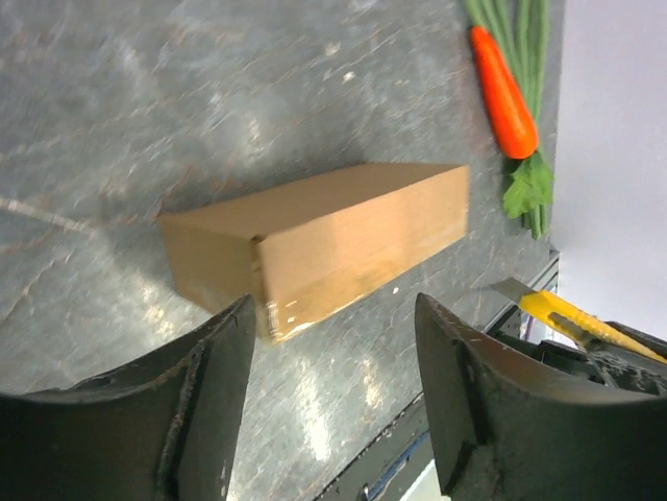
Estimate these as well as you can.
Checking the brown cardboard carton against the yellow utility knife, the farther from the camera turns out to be the yellow utility knife.
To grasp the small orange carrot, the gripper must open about 3.6 centimeters.
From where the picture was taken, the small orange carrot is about 47.3 centimeters away.
